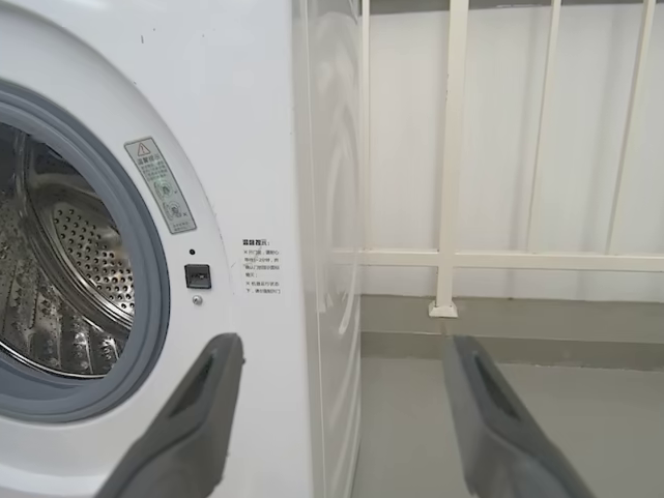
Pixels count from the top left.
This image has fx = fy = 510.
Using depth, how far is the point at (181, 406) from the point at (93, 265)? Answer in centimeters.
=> Roughly 90.1 cm
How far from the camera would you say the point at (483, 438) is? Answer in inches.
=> Roughly 3.3 in
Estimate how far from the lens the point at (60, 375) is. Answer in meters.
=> Roughly 0.606 m
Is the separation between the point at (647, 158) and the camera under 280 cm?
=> Yes
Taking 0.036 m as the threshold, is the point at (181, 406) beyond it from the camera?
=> Yes
